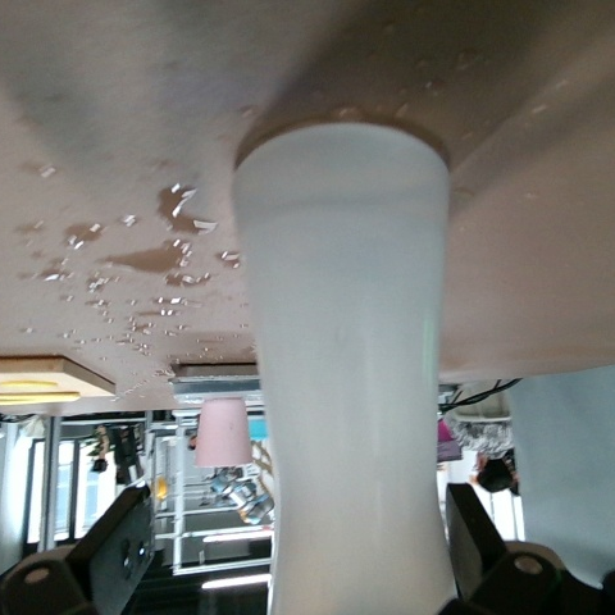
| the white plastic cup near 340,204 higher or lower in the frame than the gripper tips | higher |
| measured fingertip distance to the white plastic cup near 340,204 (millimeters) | 93 |
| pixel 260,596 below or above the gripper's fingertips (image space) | below |
